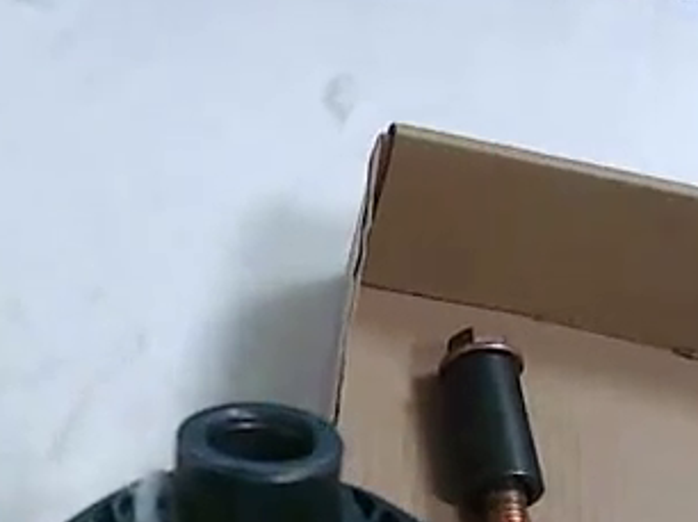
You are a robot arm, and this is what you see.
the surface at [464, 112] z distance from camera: 15.0 in.
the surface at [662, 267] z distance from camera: 11.7 in.
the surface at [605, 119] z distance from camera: 15.6 in.
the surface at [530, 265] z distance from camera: 11.9 in.
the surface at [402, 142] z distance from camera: 10.9 in.
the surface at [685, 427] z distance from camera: 11.7 in.
